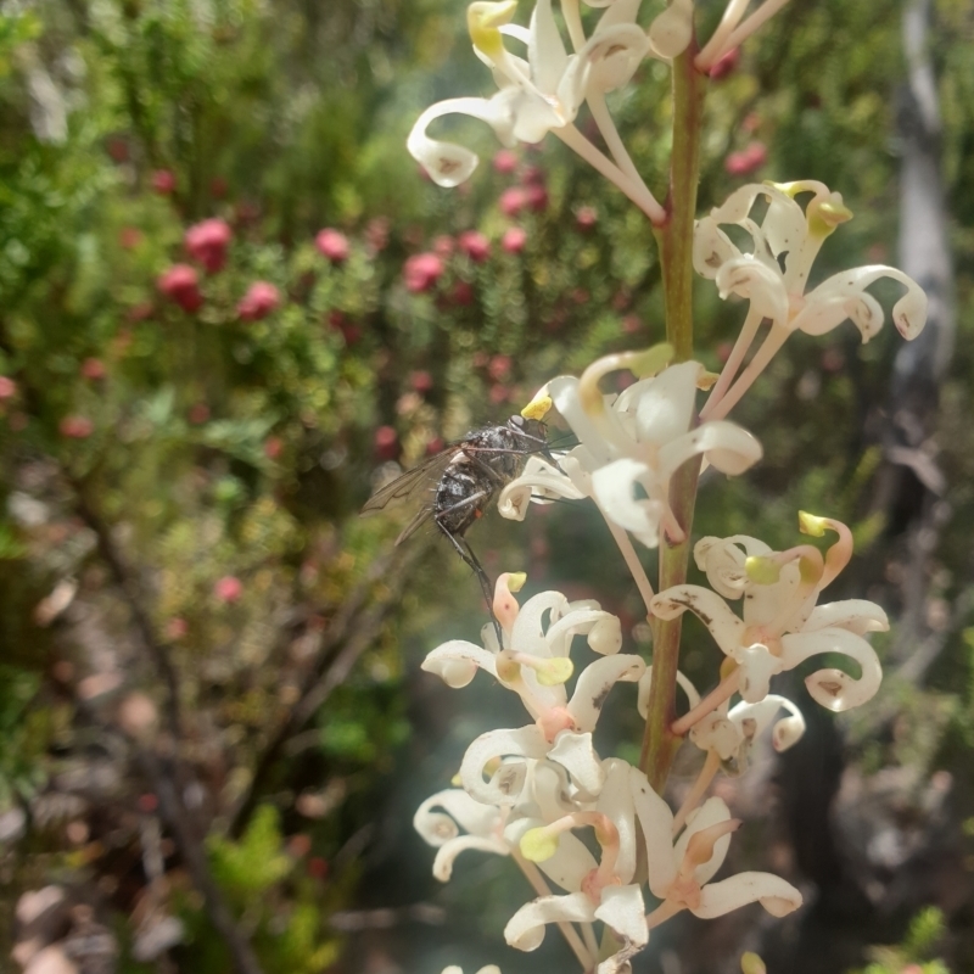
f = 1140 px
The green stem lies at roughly 9 cm from the camera.
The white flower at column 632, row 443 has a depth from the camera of 9 cm.
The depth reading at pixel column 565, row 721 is 10 cm.
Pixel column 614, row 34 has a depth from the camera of 8 cm.
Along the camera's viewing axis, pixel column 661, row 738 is 10 cm out.
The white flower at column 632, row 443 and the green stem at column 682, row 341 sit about 1 cm from each other.
